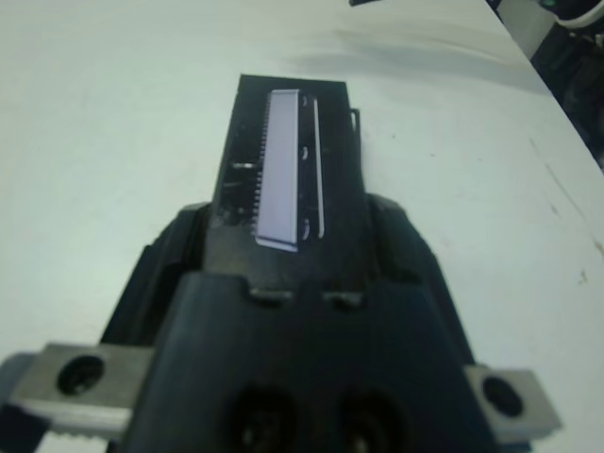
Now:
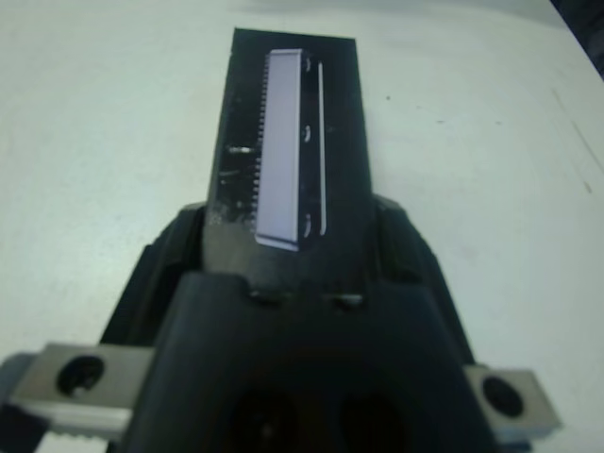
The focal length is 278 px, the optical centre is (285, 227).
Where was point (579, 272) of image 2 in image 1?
[539, 265]
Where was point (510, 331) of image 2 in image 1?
[474, 295]
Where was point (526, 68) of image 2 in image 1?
[508, 124]
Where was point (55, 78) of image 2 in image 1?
[166, 103]
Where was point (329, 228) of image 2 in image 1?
moved
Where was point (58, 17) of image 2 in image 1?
[169, 66]
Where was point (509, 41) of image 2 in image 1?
[496, 105]
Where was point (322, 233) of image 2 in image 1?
moved
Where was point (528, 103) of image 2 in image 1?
[507, 147]
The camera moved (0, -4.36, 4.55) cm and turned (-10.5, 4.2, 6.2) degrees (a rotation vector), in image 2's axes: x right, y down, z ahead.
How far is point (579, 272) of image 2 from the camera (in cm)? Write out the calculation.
Same point in image 1: (539, 265)
Lens distortion: too large to triangulate
Estimated depth: about 12.3 cm
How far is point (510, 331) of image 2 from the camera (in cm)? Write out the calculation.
Same point in image 1: (474, 295)
Lens distortion: small
With the camera's turn undone = (474, 295) rotated by (10.5, -4.2, -6.2) degrees = (445, 223)
Shift in y = 223 - 331 = -108 px
Pixels from centre = 223 - 227 = -4 px
Depth = (focal length * move down - pixels from centre * move ahead) / shift = (278 * (-4.36) - (-4) * 4.55) / (-108) = (-1212.08 - (-18.2)) / (-108) = -1193.88 / (-108) = 11.1 cm
